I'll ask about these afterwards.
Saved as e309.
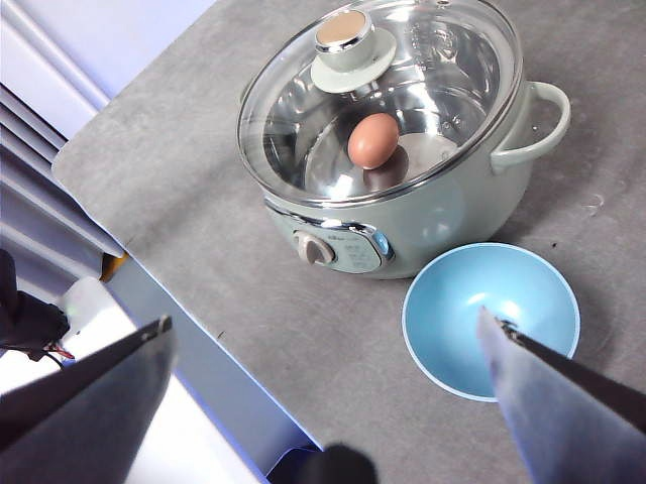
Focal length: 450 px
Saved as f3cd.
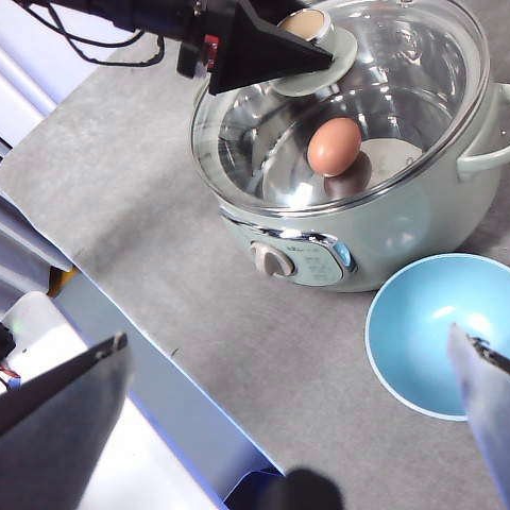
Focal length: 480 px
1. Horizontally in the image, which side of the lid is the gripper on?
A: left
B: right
A
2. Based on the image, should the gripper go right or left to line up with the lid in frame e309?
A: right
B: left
A
